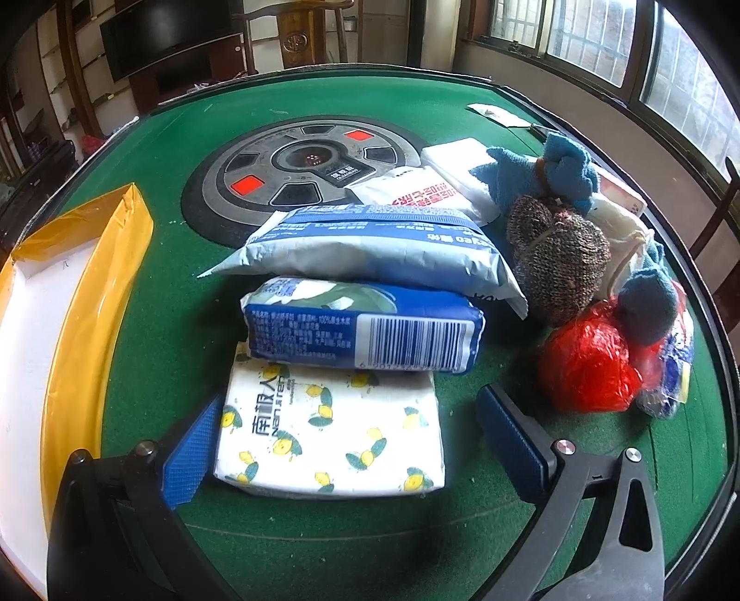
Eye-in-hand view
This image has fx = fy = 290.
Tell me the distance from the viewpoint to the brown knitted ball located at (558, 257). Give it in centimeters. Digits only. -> 10.2
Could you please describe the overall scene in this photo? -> A green-topped table with a round grey and black console in its centre holds several soft packs, including one with a lemon pattern, and a yellow-edged white box or tray on the left. On the right is a cluster of blue and brown knitted items and a red plastic bag. A wooden chair, a dark screen and windows can be seen in the background.
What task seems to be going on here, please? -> Picking up packs from a table.
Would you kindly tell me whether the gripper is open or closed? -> The gripper is open.
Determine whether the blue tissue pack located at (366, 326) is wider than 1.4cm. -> yes
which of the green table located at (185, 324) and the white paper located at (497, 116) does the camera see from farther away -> white paper
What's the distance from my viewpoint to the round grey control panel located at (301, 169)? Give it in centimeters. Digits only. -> 20.9
